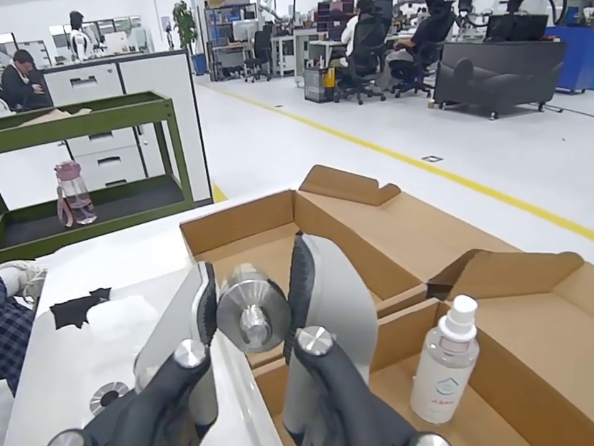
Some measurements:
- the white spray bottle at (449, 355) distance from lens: 10.1 in
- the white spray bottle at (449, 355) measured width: 1.5 in
